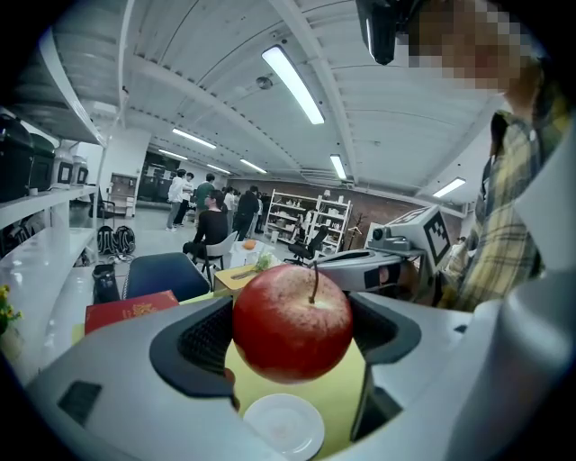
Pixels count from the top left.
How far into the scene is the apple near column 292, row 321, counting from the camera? 6.6 cm
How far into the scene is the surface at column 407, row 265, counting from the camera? 13.2 cm
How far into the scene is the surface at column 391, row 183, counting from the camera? 353.2 cm
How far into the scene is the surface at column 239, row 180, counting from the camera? 569.4 cm
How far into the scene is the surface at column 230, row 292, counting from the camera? 39.7 cm
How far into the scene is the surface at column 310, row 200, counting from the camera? 485.6 cm
